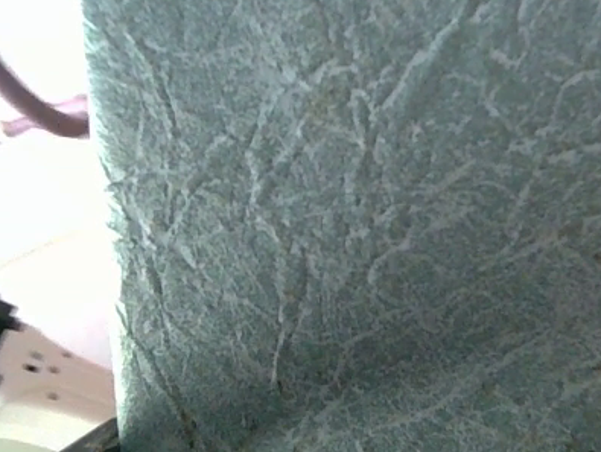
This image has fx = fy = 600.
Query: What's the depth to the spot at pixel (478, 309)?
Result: 6.2 cm
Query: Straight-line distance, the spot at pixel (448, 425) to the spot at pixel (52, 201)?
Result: 27.7 cm
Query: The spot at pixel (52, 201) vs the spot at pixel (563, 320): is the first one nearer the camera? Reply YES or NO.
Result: NO
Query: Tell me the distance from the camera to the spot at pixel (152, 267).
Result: 6.6 cm
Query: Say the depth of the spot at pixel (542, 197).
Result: 5.8 cm
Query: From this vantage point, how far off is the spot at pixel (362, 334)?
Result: 6.4 cm
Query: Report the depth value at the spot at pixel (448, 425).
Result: 6.7 cm
